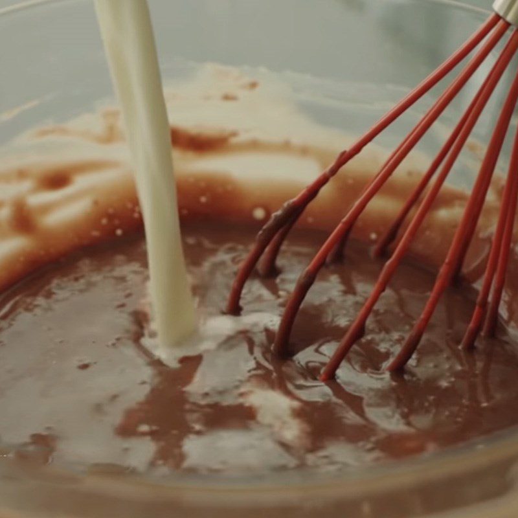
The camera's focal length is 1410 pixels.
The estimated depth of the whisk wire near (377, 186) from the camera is fifteen inches.
